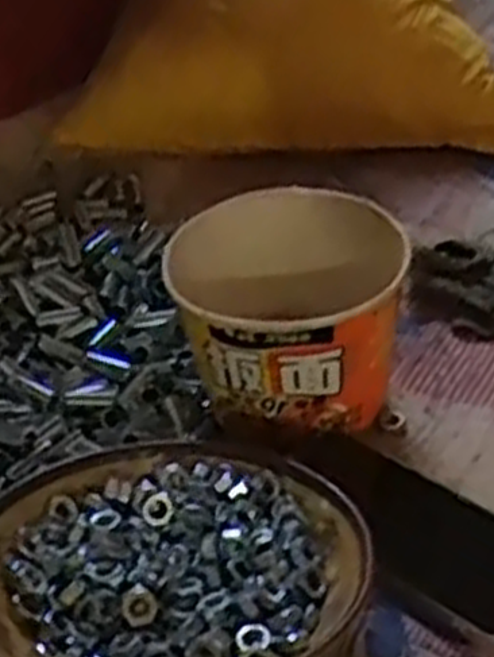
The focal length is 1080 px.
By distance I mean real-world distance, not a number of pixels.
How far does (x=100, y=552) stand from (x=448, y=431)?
23.9 cm

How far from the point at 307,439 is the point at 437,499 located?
8.4cm

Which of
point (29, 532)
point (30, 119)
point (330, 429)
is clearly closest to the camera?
point (29, 532)

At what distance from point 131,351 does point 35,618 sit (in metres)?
0.248

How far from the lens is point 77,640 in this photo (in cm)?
50.2

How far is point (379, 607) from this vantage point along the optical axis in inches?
21.17

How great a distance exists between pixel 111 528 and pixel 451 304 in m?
0.319

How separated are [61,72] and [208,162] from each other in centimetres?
16.9

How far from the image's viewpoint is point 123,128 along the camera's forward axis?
103.0cm

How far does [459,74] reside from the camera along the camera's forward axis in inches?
36.36

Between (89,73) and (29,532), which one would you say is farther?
(89,73)

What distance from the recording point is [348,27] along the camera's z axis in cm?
90.5

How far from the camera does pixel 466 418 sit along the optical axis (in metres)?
0.666

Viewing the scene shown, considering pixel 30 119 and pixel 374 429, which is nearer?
pixel 374 429

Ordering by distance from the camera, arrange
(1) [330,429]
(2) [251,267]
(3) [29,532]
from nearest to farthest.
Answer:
(3) [29,532] < (1) [330,429] < (2) [251,267]

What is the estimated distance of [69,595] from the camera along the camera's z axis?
51.6 cm

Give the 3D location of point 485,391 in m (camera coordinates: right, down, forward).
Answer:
(0.150, 0.040, 0.683)

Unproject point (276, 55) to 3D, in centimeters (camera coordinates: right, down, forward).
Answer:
(2.5, -23.6, 95.2)

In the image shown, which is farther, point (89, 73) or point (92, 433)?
point (89, 73)

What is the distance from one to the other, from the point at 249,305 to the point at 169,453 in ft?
0.528

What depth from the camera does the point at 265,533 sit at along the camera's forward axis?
53.9 cm

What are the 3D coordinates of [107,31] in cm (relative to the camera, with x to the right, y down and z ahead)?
(-12.6, -26.6, 98.3)

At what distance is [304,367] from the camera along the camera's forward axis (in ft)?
1.982
